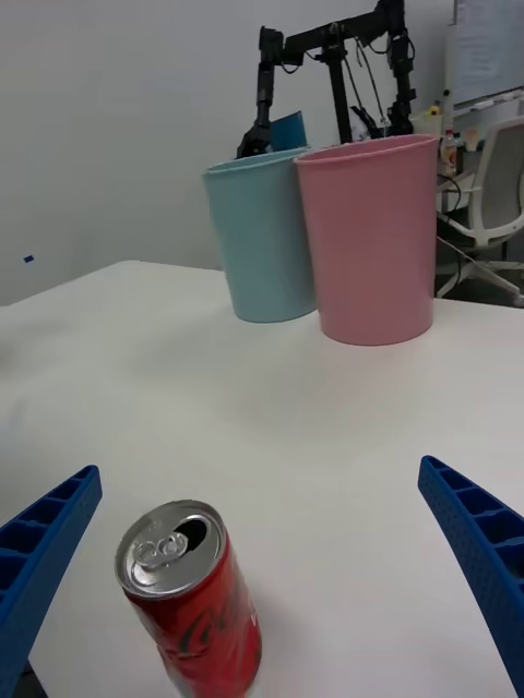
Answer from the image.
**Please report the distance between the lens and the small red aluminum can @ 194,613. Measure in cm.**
I'd estimate 18.5 centimeters.

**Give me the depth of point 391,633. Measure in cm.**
24.2 centimeters or so.

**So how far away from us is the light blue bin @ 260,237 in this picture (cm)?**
Around 58.2 centimeters.

